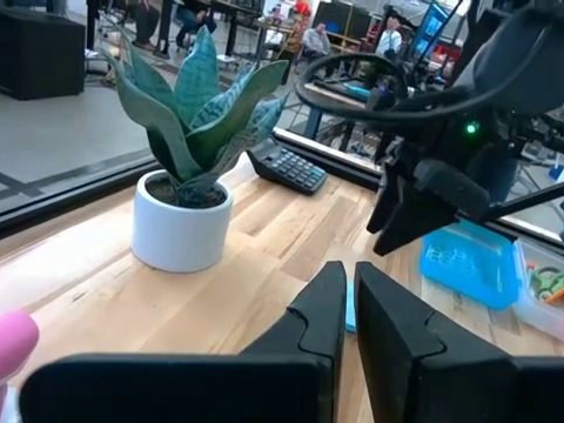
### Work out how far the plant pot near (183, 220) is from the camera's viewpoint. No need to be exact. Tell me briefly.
Close to 38 centimeters.

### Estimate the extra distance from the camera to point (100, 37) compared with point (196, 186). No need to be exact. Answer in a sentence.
It's 353 centimeters deeper.

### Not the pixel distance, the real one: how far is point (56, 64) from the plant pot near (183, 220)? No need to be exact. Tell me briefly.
Around 322 centimeters, point to point.

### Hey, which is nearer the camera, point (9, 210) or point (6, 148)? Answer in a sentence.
Point (9, 210) is closer to the camera.

